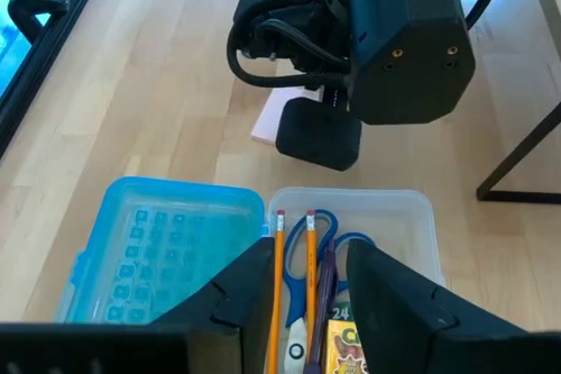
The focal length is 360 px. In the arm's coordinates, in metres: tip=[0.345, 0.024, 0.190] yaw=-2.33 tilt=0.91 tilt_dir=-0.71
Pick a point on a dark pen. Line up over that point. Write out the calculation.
Dark pen: at (327, 285)
Spot straight below the gripper: (310, 351)
Error right in the picture ≈ 0.015 m
Error up in the picture ≈ 0.049 m
Picture right, in the arm's axes = (cos(yaw), sin(yaw)) = (cos(-2.33), sin(-2.33)) = (-0.688, -0.725)
Picture up, in the arm's axes = (-sin(yaw), cos(yaw)) = (0.725, -0.688)
Move = error right × picture right + error up × picture up = 0.015 × (-0.688, -0.725) + 0.049 × (0.725, -0.688) = (0.025, -0.045) m
New position = tip + move = (0.345, 0.024) + (0.025, -0.045) = (0.370, -0.021) m
Length of the move = √(0.025² + (-0.045)²) = 0.051 m
Lined up before moving (within 0.02 m)? 0.051 ≥ 0.02, so no
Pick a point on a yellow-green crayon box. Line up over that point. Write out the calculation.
Yellow-green crayon box: at (349, 353)
Spot straight below the gripper: (310, 351)
Error right in the picture ≈ 0.026 m
Error up in the picture ≈ -0.003 m
Picture right, in the arm's axes = (cos(yaw), sin(yaw)) = (cos(-2.33), sin(-2.33)) = (-0.688, -0.725)
Picture up, in the arm's axes = (-sin(yaw), cos(yaw)) = (0.725, -0.688)
Move = error right × picture right + error up × picture up = 0.026 × (-0.688, -0.725) + (-0.003) × (0.725, -0.688) = (-0.020, -0.017) m
New position = tip + move = (0.345, 0.024) + (-0.020, -0.017) = (0.325, 0.007) m
Length of the move = √((-0.020)² + (-0.017)²) = 0.026 m
Lined up before moving (within 0.02 m)? 0.026 ≥ 0.02, so no
